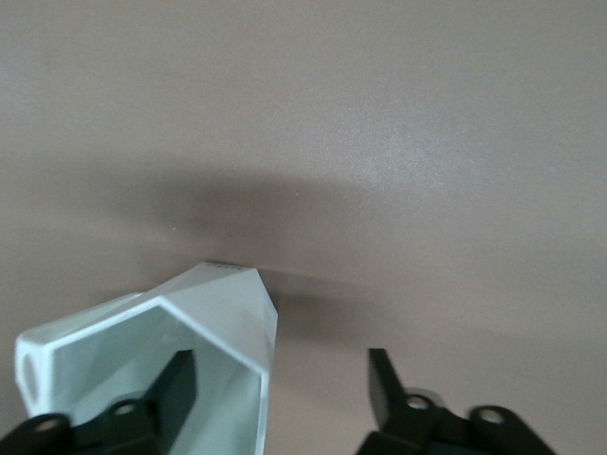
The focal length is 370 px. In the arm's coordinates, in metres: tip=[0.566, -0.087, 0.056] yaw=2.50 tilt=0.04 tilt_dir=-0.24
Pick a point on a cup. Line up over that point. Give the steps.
Cup: pixel (222, 307)
Spot straight below the gripper: (281, 362)
Offset right in the image ≈ -0.020 m
Offset up in the image ≈ 0.032 m
Image right, in the arm's axes = (cos(yaw), sin(yaw)) = (cos(2.50), sin(2.50)) = (-0.801, 0.598)
Image up, in the arm's axes = (-sin(yaw), cos(yaw)) = (-0.598, -0.801)
Move = offset right * image right + offset up * image up = -0.020 * (-0.801, 0.598) + 0.032 * (-0.598, -0.801) = (-0.003, -0.038) m
New position = tip + move = (0.566, -0.087) + (-0.003, -0.038) = (0.563, -0.125) m
Distance to move = sqrt((-0.003)^2 + (-0.038)^2) = 0.038 m
Already lined up (within 0.02 m)? 0.038 >= 0.02, so no
